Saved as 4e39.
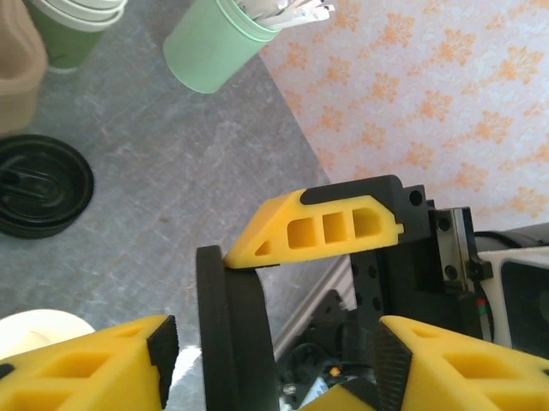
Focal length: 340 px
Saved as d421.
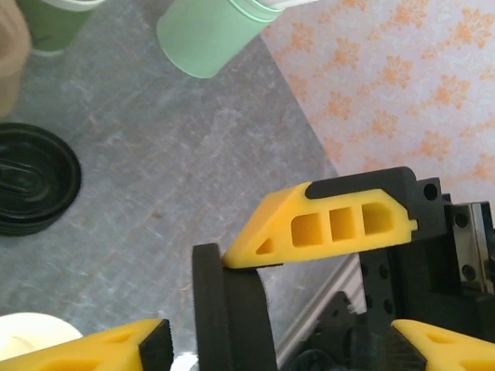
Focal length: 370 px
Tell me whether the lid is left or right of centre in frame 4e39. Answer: left
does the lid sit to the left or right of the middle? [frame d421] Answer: left
